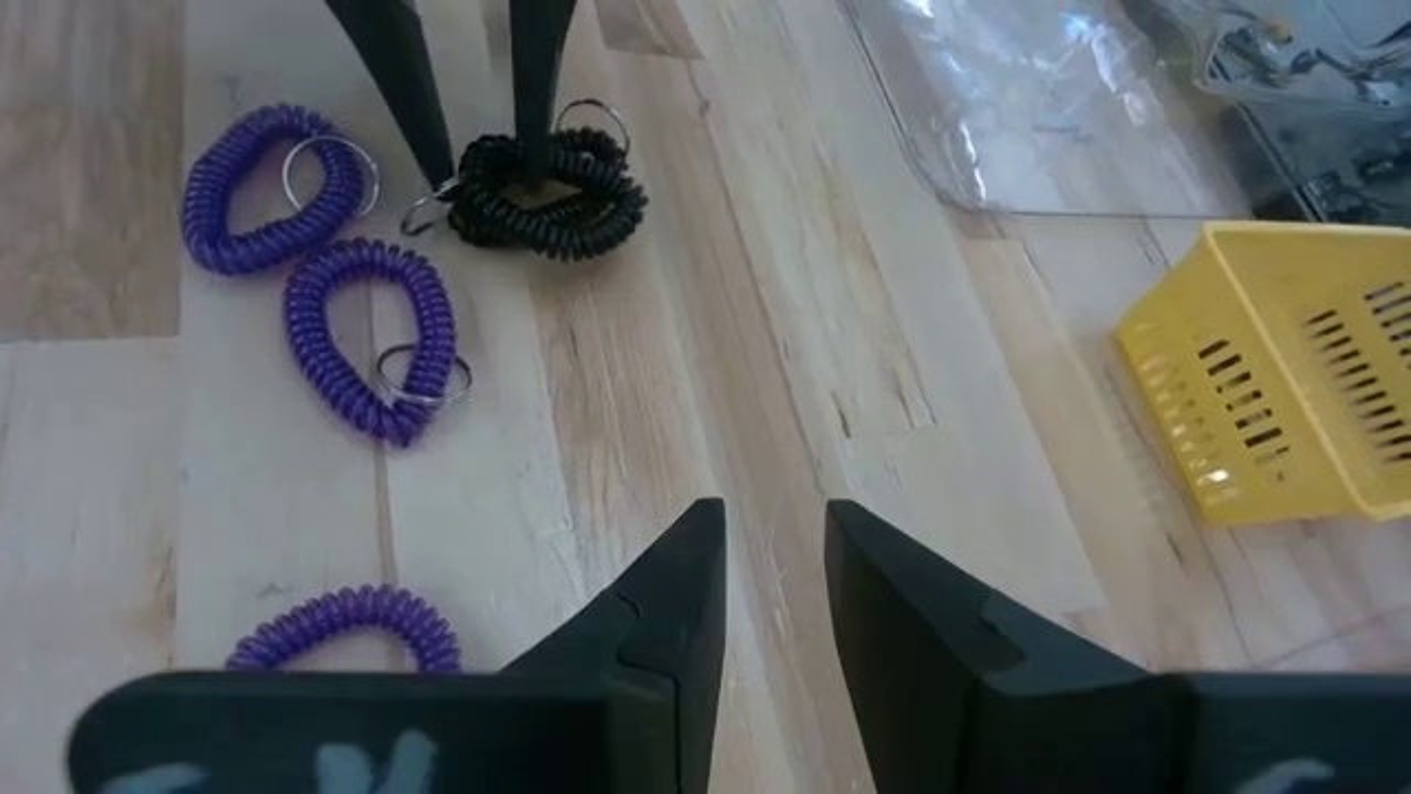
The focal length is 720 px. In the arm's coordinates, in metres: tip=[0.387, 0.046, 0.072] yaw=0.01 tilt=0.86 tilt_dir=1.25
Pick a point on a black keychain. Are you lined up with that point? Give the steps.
Black keychain: pixel (508, 210)
Spot straight below the gripper: (630, 609)
Offset right in the image ≈ -0.045 m
Offset up in the image ≈ 0.106 m
Image right, in the arm's axes = (cos(yaw), sin(yaw)) = (cos(0.01), sin(0.01)) = (1.000, 0.010)
Image up, in the arm's axes = (-sin(yaw), cos(yaw)) = (-0.010, 1.000)
Move = offset right × image right + offset up × image up = -0.045 × (1.000, 0.010) + 0.106 × (-0.010, 1.000) = (-0.046, 0.106) m
Target = tip + move = (0.387, 0.046) + (-0.046, 0.106) = (0.341, 0.152) m
Length of the move = √((-0.046)² + 0.106²) = 0.116 m
Lined up (within 0.02 m)? 0.116 ≥ 0.02, so no
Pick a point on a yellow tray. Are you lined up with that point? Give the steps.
Yellow tray: pixel (1266, 338)
Spot straight below the gripper: (630, 609)
Offset right in the image ≈ 0.202 m
Offset up in the image ≈ 0.092 m
Image right, in the arm's axes = (cos(yaw), sin(yaw)) = (cos(0.01), sin(0.01)) = (1.000, 0.010)
Image up, in the arm's axes = (-sin(yaw), cos(yaw)) = (-0.010, 1.000)
Move = offset right × image right + offset up × image up = 0.202 × (1.000, 0.010) + 0.092 × (-0.010, 1.000) = (0.201, 0.094) m
Target = tip + move = (0.387, 0.046) + (0.201, 0.094) = (0.588, 0.140) m
Length of the move = √(0.201² + 0.094²) = 0.222 m
Lined up (within 0.02 m)? 0.222 ≥ 0.02, so no
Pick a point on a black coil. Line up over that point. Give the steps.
Black coil: pixel (580, 223)
Spot straight below the gripper: (630, 609)
Offset right in the image ≈ -0.024 m
Offset up in the image ≈ 0.108 m
Image right, in the arm's axes = (cos(yaw), sin(yaw)) = (cos(0.01), sin(0.01)) = (1.000, 0.010)
Image up, in the arm's axes = (-sin(yaw), cos(yaw)) = (-0.010, 1.000)
Move = offset right × image right + offset up × image up = -0.024 × (1.000, 0.010) + 0.108 × (-0.010, 1.000) = (-0.025, 0.108) m
Target = tip + move = (0.387, 0.046) + (-0.025, 0.108) = (0.362, 0.154) m
Length of the move = √((-0.025)² + 0.108²) = 0.111 m
Lined up already (within 0.02 m)? 0.111 ≥ 0.02, so no
